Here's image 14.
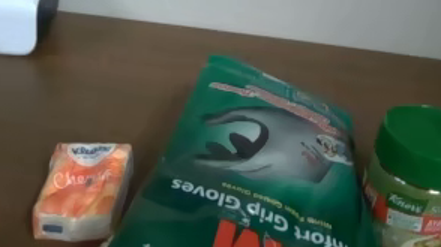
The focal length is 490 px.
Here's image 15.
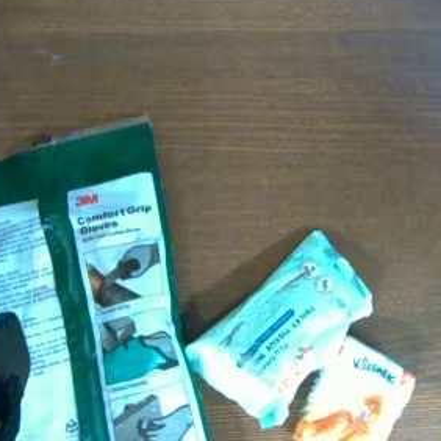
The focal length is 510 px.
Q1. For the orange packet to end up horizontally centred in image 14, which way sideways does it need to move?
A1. right

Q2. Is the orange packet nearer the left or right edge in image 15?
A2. right

